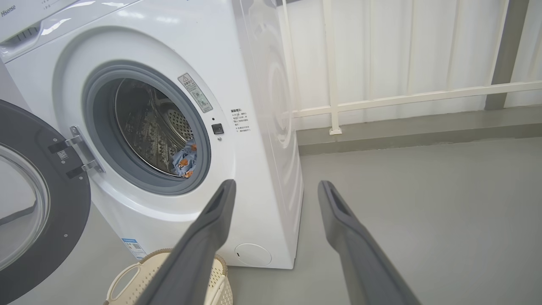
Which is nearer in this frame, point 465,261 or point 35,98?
point 35,98

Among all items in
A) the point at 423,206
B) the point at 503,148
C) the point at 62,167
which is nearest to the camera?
the point at 62,167

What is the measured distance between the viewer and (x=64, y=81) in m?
0.463

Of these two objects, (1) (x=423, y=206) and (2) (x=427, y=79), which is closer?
(1) (x=423, y=206)

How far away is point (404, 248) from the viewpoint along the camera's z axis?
618 millimetres

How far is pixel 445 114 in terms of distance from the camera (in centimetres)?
122.7

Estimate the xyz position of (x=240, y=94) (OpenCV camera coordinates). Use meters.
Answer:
(-0.054, -0.135, 0.379)

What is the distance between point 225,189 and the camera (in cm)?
9.8

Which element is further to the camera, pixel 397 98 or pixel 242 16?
pixel 397 98

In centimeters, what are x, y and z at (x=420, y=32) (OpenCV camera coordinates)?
(75.7, -68.2, 101.2)

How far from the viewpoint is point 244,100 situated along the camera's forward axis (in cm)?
38.3

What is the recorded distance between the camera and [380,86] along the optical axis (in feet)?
3.886

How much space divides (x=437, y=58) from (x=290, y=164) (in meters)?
1.032

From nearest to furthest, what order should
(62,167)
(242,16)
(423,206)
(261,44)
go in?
1. (242,16)
2. (261,44)
3. (62,167)
4. (423,206)

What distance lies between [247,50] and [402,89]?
3.769 feet

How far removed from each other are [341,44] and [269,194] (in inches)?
42.21

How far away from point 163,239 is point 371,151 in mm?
1098

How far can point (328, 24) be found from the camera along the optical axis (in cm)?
107.8

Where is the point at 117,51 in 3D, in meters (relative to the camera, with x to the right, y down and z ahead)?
(-0.300, -0.232, 0.402)

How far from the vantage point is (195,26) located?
33.8cm

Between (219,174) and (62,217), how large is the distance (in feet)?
1.345

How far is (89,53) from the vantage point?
416 mm

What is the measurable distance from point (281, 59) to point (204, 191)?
0.466m
